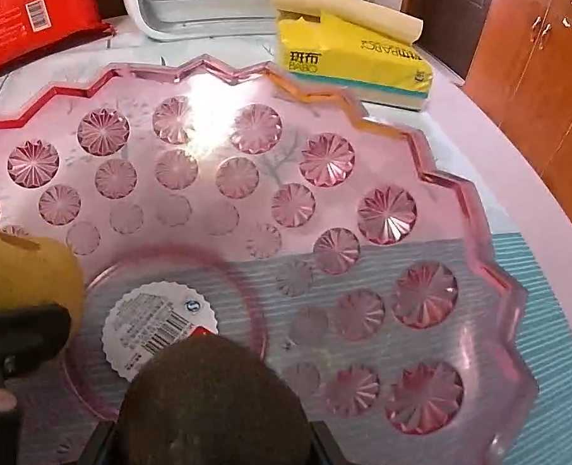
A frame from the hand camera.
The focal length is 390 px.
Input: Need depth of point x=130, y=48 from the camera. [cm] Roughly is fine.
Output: about 38cm
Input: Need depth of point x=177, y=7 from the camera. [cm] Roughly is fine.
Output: about 37cm
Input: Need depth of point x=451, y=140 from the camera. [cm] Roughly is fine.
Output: about 32cm
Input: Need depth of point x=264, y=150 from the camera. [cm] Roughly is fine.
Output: about 21cm
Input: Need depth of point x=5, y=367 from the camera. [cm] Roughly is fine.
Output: about 7cm
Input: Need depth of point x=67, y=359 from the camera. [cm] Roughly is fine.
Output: about 15cm
